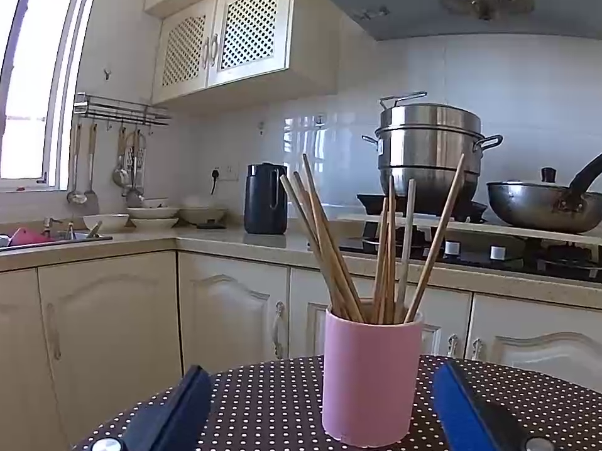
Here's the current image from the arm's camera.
Which edge of the photo, left or right, is the stacked stainless-steel steamer pot at [427, 144] farther from?
(A) right (B) left

B

Pushing the stacked stainless-steel steamer pot at [427, 144] from its right side in the image, would it travel toward the middle or the edge of the photo?
(A) the middle (B) the edge

A

